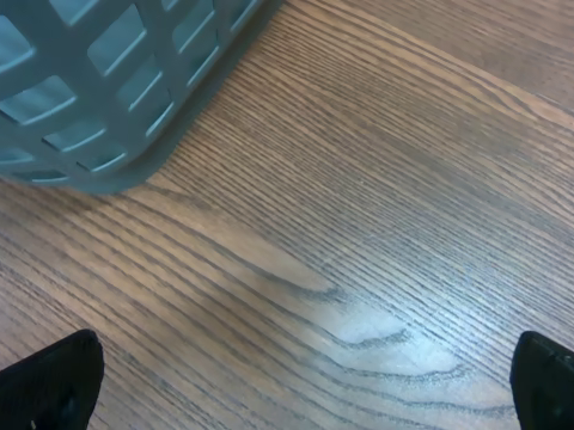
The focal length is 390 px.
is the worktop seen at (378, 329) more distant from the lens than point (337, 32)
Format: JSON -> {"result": false}
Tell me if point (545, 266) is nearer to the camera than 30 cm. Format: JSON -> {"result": true}
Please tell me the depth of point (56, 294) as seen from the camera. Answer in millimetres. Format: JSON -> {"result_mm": 197}
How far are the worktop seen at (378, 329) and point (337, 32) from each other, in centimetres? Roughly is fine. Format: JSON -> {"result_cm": 18}
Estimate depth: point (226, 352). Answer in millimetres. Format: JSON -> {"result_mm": 185}
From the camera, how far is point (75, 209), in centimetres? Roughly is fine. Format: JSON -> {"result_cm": 21}
